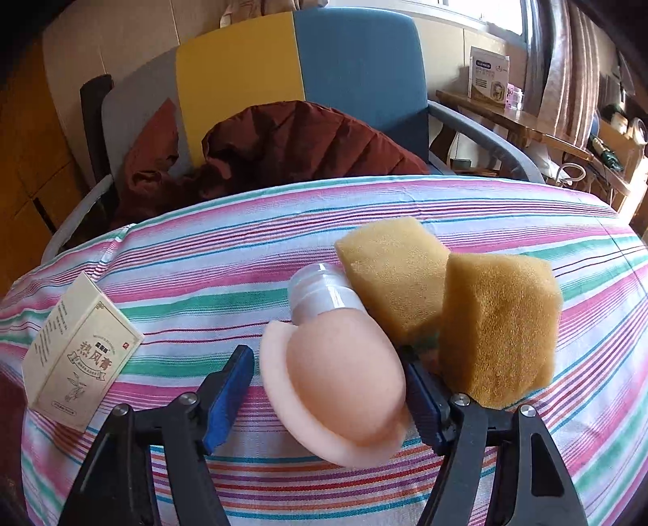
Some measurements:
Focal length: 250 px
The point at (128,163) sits 43.4 centimeters from the camera.
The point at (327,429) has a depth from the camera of 7.8 centimeters.
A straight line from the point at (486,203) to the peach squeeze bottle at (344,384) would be 22.7 centimeters long.
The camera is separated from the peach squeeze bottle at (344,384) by 8.0 centimeters.
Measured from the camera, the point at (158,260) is 18.7 centimeters away.
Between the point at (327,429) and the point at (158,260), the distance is 19.7 centimeters.
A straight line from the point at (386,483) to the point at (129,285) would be 23.4 centimeters long.
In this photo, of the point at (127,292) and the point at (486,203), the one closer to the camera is the point at (127,292).
